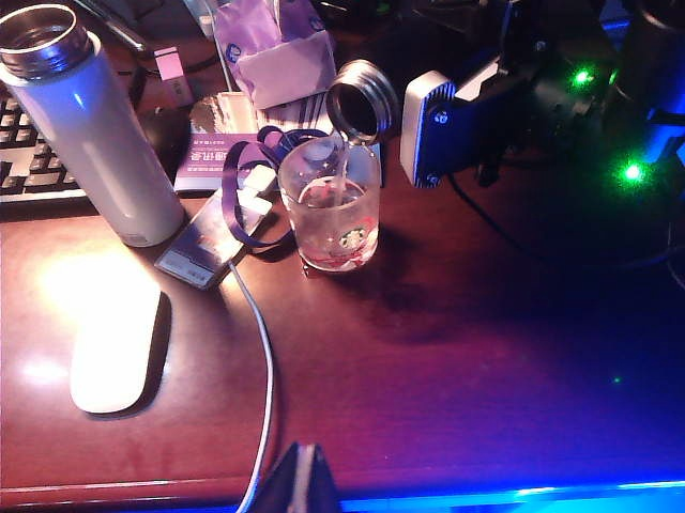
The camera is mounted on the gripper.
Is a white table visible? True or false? false
From this vantage point, how far off is the cup at (x=333, y=208)? Roughly is fine. about 35 cm
